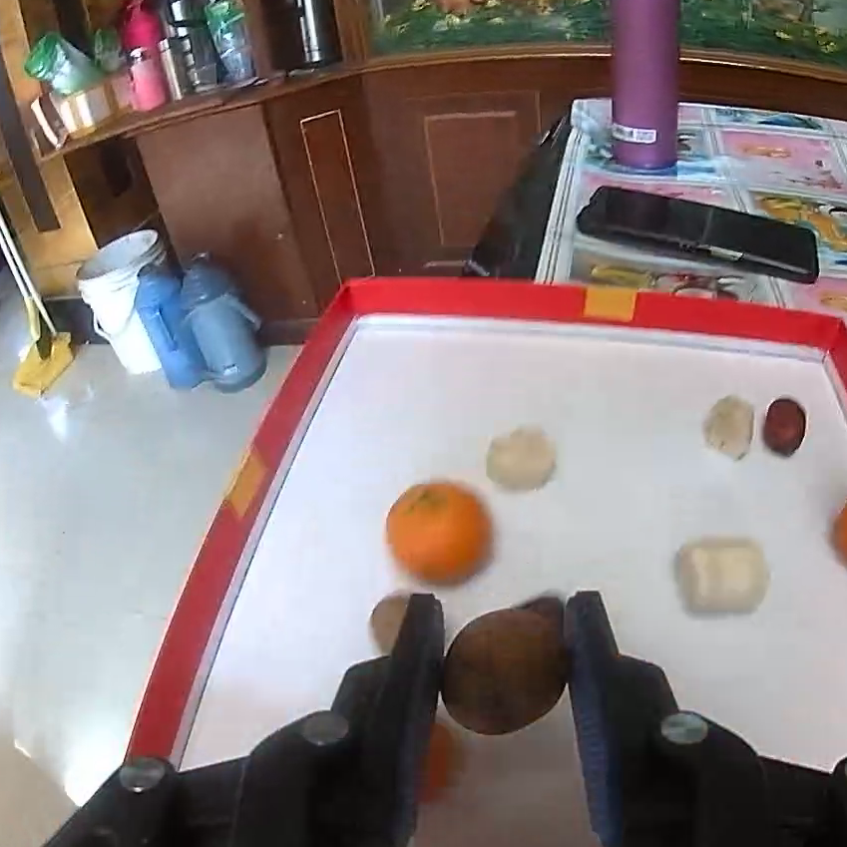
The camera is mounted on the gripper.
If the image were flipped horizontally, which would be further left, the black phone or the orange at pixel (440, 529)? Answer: the black phone
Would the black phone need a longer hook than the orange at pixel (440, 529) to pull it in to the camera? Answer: yes
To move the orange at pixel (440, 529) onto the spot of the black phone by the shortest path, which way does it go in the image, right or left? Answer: right
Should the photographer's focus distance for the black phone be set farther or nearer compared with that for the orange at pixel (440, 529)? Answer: farther
